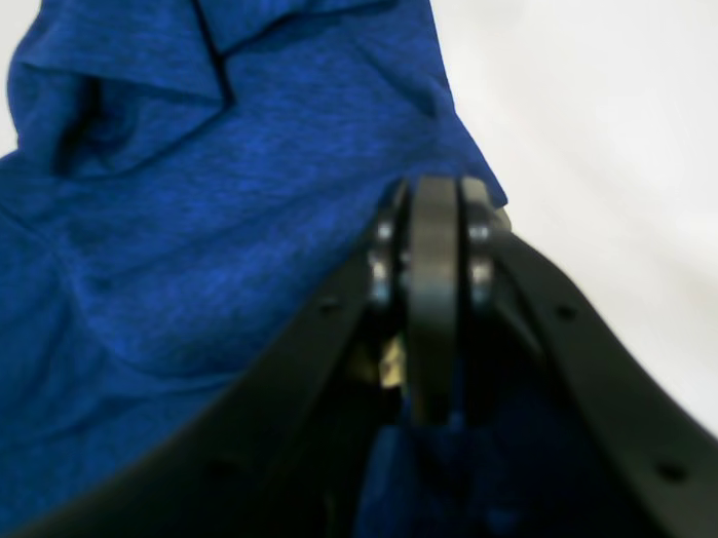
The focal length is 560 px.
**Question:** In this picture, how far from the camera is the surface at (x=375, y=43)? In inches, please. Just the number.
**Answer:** 7.3

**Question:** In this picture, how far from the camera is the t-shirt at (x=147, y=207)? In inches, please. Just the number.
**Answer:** 7.5

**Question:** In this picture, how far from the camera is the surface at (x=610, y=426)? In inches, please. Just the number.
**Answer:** 2.3

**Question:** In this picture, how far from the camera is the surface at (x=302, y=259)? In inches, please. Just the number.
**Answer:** 6.2

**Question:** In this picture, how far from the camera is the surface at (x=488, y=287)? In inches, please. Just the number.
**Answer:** 3.7

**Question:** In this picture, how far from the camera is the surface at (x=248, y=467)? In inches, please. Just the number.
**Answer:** 2.3

